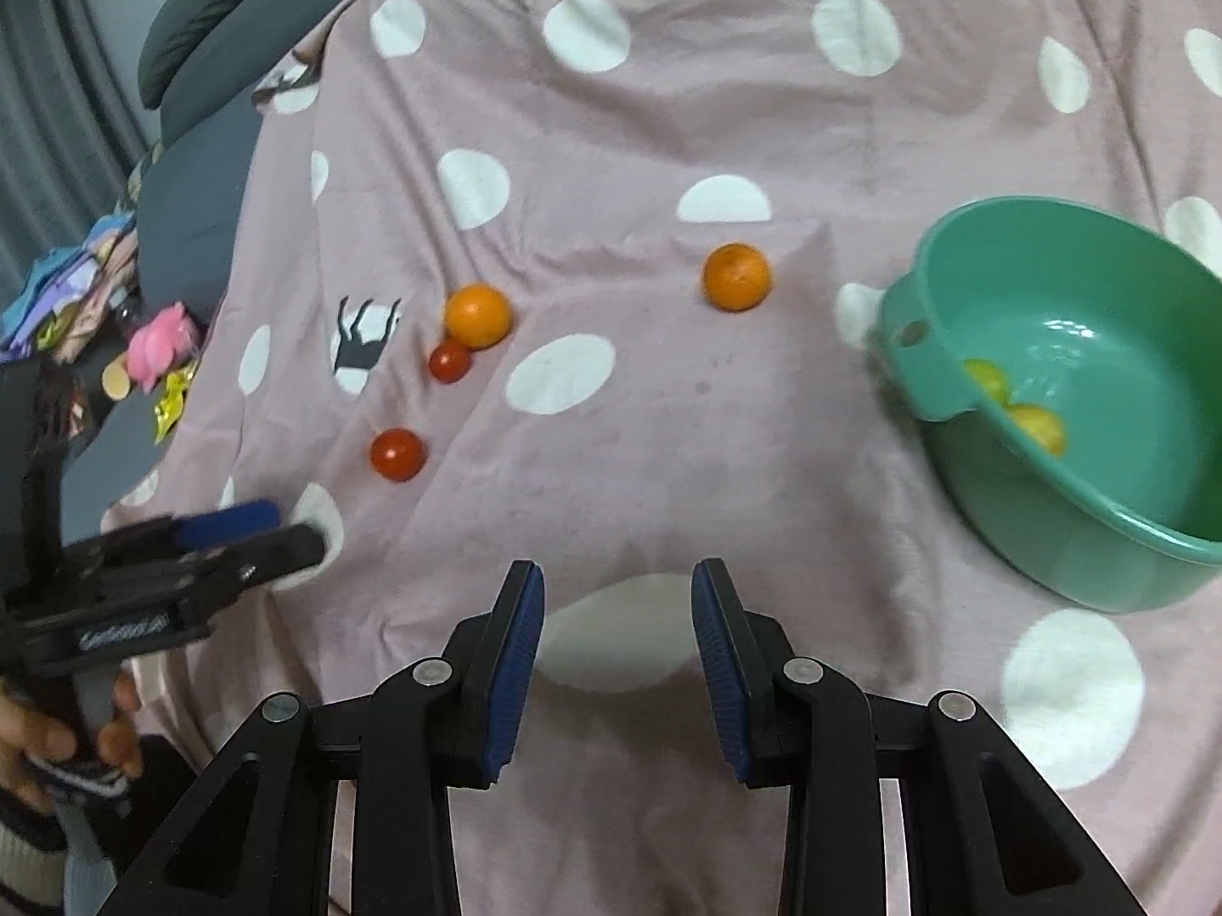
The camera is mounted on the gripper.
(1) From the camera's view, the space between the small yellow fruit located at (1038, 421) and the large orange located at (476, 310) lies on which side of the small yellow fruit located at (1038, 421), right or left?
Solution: left
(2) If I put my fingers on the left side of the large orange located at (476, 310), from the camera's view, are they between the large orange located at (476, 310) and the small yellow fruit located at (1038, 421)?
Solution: no
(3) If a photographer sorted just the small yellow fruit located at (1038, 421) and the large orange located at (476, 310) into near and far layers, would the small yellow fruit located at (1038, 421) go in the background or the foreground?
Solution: the foreground
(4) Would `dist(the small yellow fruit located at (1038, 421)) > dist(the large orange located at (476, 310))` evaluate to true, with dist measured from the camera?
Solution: no
